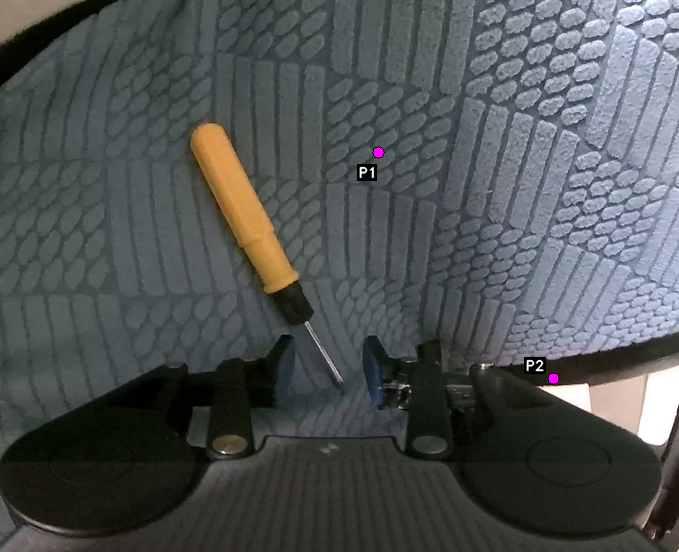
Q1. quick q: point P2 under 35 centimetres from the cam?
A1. yes

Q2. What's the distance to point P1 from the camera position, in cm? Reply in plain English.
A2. Point P1 sits about 16.2 centimetres away.

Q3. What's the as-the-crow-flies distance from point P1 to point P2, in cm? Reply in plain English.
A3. Roughly 23.2 centimetres in a straight line.

